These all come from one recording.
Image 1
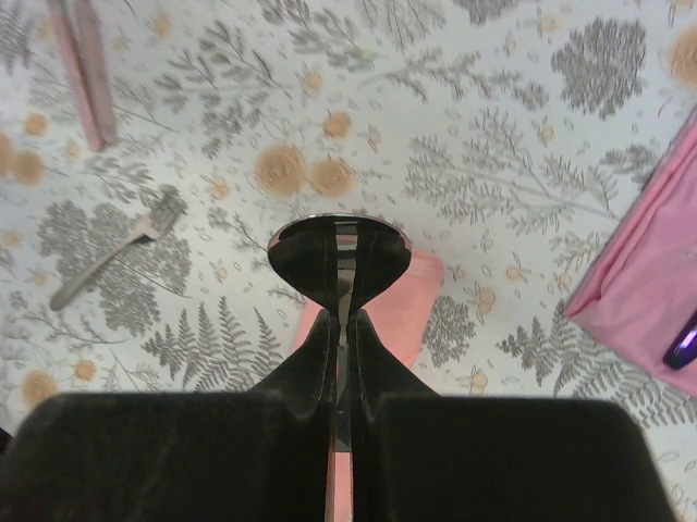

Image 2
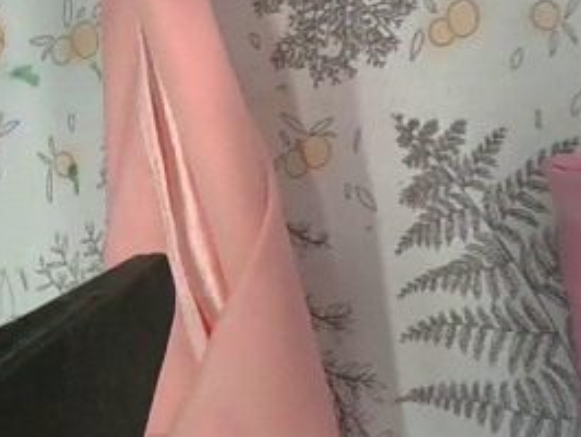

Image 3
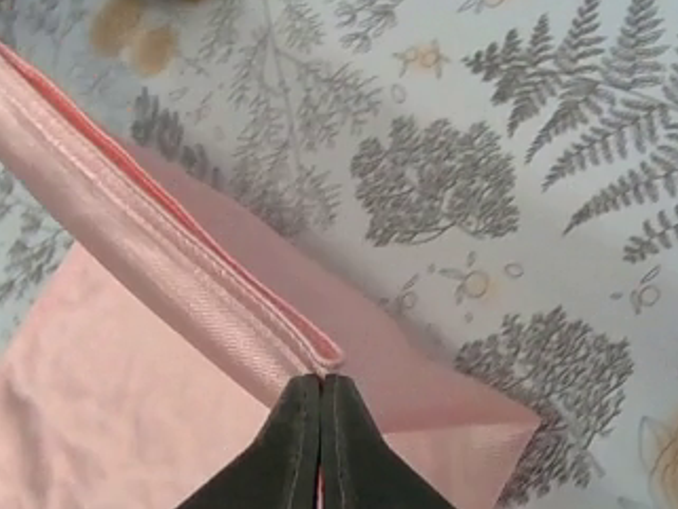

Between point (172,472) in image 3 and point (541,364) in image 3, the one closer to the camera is point (541,364) in image 3.
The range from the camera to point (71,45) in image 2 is 0.305 m.
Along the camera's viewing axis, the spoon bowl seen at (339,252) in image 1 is 0.116 m out.
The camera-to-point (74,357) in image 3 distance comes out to 0.376 m.
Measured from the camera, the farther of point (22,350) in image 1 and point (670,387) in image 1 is point (22,350) in image 1.
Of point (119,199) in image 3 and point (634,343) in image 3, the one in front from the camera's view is point (119,199) in image 3.
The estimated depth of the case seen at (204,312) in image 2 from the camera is 0.233 m.
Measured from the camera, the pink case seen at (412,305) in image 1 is 0.287 m away.
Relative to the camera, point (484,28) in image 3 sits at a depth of 0.317 m.
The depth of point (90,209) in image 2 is 0.301 m.
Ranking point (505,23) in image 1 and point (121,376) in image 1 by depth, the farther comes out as point (121,376) in image 1.
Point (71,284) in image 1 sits 0.374 m from the camera.
